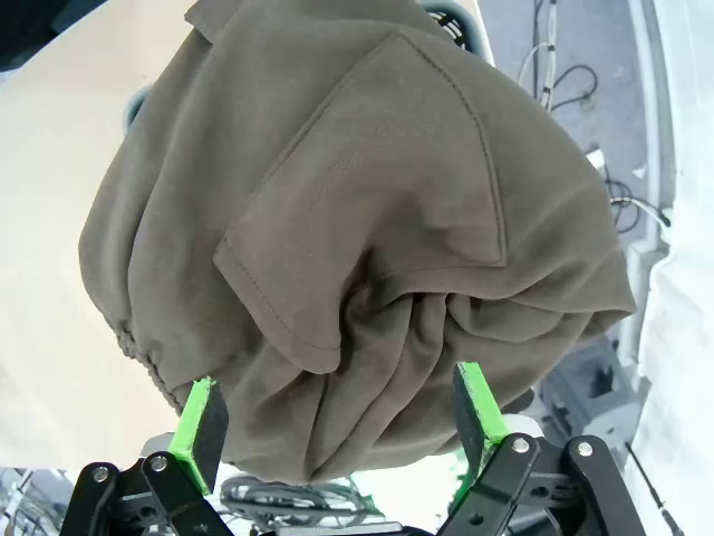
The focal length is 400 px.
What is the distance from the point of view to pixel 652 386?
144.0cm

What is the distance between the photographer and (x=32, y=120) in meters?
0.32

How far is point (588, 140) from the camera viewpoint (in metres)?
1.20

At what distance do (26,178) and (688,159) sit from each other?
5.563ft

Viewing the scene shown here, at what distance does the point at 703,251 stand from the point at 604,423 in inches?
28.35

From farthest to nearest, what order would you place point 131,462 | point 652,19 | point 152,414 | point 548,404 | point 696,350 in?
point 548,404 → point 696,350 → point 652,19 → point 131,462 → point 152,414

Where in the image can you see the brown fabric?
(357, 236)

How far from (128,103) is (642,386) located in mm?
2076

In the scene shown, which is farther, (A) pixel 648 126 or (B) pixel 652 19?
(A) pixel 648 126

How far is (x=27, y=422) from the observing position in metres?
0.54

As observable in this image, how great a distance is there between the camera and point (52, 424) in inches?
21.11

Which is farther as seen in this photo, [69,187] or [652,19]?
[652,19]

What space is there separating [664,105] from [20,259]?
175.2cm

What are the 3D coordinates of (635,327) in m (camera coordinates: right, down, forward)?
(1.239, 0.225, 1.499)

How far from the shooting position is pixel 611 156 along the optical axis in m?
1.22

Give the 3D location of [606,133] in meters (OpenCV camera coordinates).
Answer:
(0.883, -0.506, 1.183)

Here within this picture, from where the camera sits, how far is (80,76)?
0.30 m

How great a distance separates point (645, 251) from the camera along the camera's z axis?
135.6 cm
